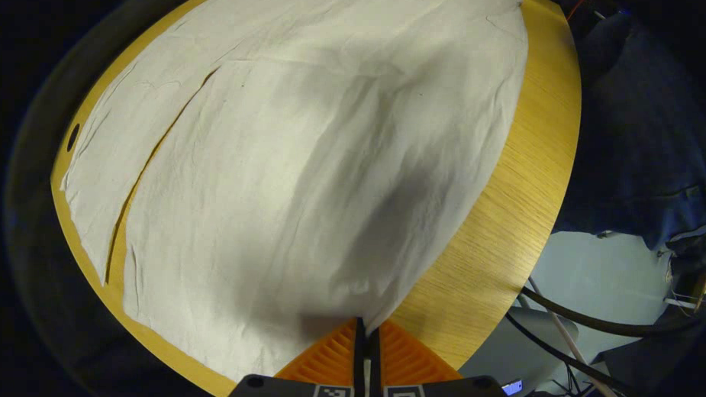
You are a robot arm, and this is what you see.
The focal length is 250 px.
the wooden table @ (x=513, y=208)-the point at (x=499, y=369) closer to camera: The wooden table @ (x=513, y=208).
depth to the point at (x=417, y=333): 12.5 centimeters.
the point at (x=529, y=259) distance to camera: 12.4 centimeters.
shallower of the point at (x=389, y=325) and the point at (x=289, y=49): The point at (x=389, y=325).
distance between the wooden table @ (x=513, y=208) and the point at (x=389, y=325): 10.8 centimeters.
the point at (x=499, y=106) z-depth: 12.9 centimeters.
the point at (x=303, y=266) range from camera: 13.2 centimeters.
